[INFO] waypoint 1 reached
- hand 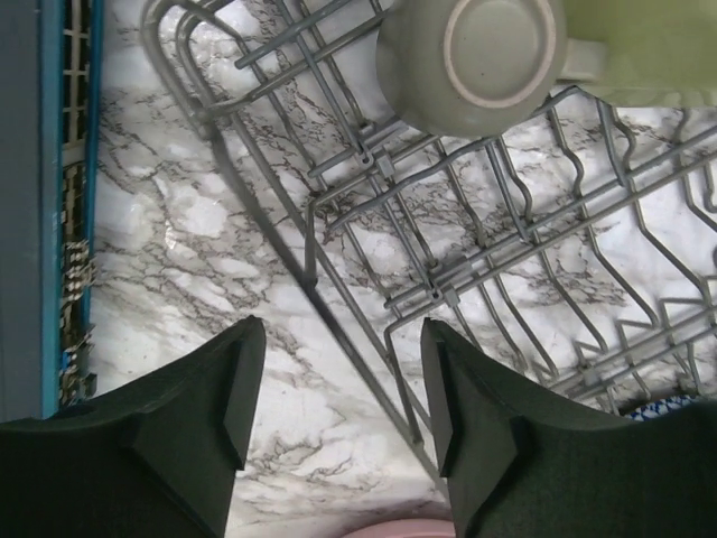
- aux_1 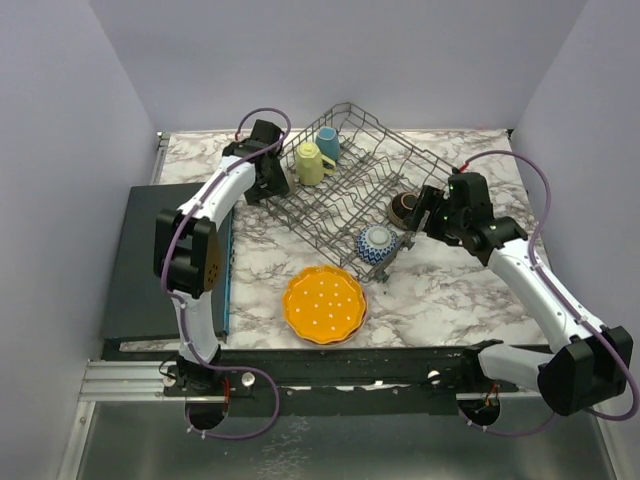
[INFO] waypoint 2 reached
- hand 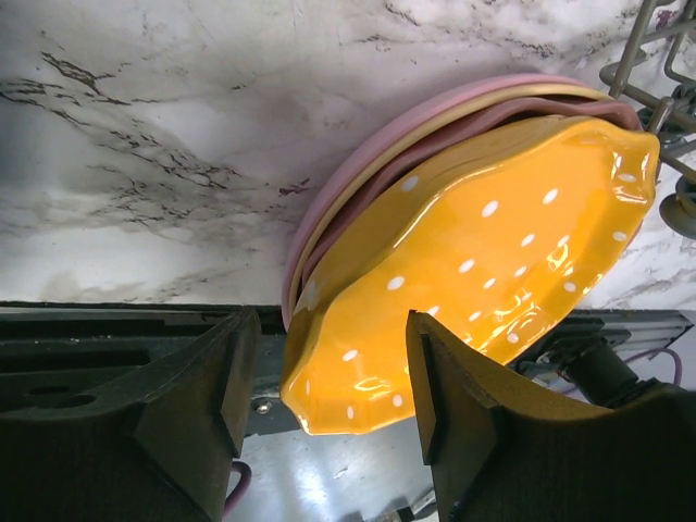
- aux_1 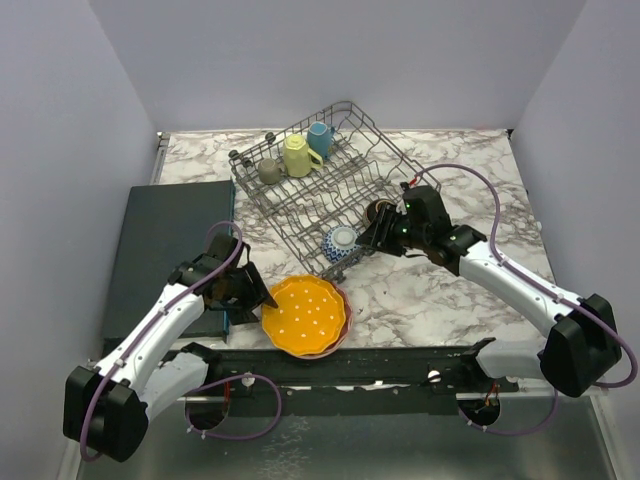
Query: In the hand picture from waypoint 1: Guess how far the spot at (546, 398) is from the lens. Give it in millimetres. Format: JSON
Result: {"estimate_mm": 80}
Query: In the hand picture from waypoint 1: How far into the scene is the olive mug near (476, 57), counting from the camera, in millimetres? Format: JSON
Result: {"estimate_mm": 140}
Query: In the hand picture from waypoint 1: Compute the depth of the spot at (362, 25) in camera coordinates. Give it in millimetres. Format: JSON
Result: {"estimate_mm": 193}
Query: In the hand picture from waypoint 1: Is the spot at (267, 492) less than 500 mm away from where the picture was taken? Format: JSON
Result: {"estimate": true}
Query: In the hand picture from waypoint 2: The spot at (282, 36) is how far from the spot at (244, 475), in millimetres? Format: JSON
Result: {"estimate_mm": 371}
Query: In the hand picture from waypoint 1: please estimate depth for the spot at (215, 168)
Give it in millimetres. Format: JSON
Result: {"estimate_mm": 214}
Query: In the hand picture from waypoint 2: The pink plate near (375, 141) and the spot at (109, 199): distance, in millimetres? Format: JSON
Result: {"estimate_mm": 102}
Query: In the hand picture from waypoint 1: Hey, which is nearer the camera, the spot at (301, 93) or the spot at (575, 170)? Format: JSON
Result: {"estimate": "spot at (301, 93)"}
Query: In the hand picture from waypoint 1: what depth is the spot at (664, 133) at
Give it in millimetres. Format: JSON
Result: {"estimate_mm": 233}
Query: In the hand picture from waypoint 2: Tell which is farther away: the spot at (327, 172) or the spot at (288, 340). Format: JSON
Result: {"estimate": "spot at (327, 172)"}
